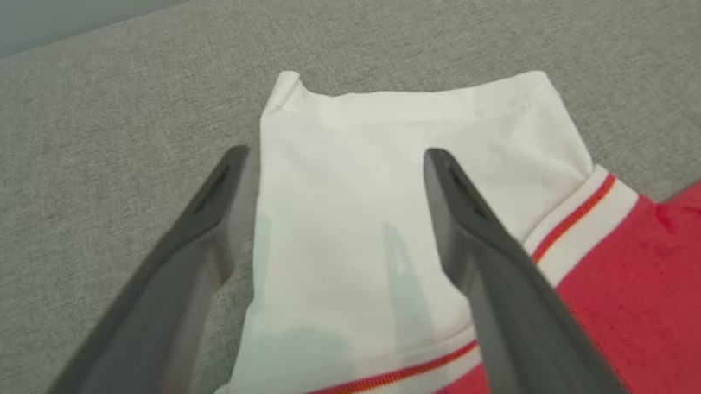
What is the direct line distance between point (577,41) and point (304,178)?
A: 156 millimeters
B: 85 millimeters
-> A
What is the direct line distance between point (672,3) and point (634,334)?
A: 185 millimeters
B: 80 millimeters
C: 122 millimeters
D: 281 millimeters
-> A
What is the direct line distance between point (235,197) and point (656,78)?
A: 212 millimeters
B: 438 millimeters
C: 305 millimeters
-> A
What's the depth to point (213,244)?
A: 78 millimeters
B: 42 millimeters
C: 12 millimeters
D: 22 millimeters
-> A
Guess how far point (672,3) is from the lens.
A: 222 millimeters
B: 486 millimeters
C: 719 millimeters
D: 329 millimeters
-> A
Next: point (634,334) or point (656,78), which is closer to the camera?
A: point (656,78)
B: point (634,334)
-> B
